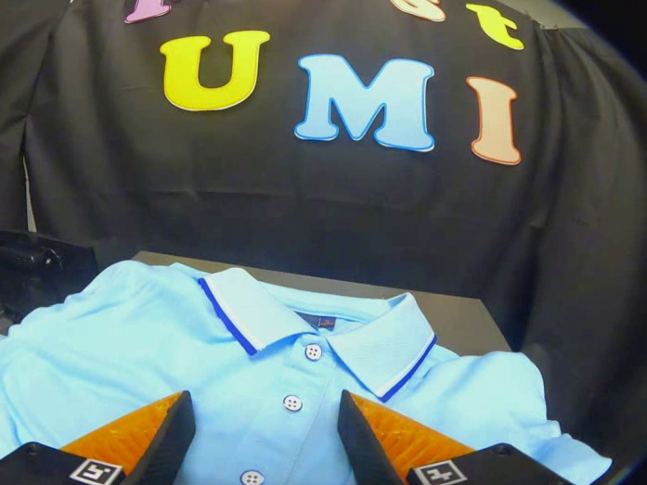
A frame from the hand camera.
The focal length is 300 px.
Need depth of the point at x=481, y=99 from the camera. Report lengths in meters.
0.655 meters
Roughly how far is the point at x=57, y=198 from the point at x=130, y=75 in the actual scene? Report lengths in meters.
0.510 meters
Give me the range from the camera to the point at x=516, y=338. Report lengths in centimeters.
74.3 centimeters
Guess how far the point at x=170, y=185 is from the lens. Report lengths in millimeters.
797 millimeters
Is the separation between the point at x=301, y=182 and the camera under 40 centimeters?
no
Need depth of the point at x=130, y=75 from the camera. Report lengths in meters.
0.647 meters
